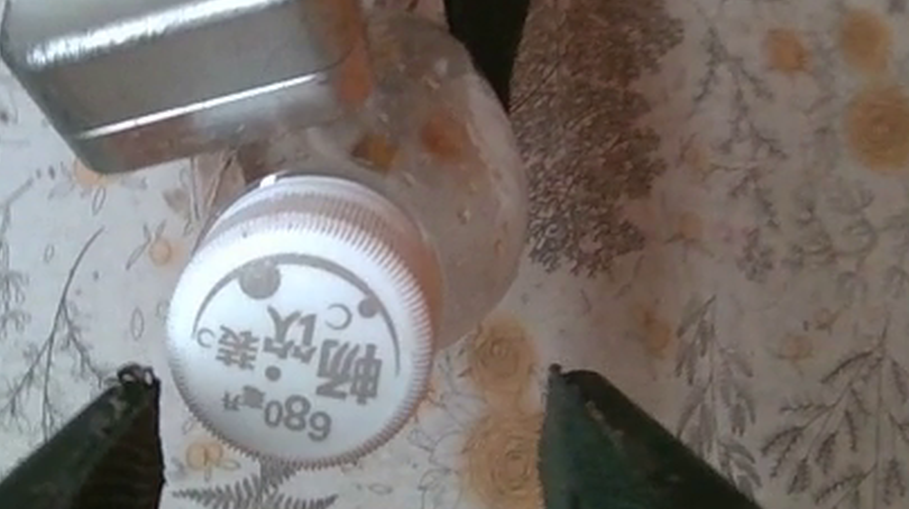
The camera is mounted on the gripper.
Straight-line distance, gripper fingertips to the tiny white round plastic cap @ 299,337?
Answer: It measures 0.5 inches.
